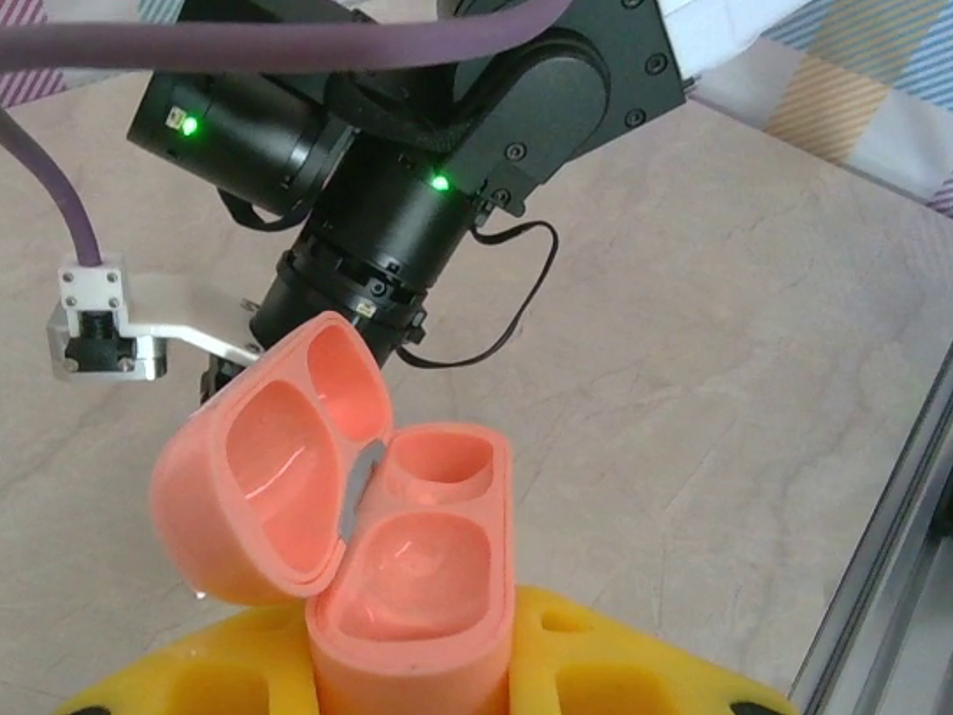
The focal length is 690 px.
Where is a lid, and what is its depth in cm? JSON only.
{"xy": [286, 436], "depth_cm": 8.1}
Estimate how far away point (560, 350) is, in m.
0.47
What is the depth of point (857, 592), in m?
0.37
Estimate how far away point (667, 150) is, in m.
0.67
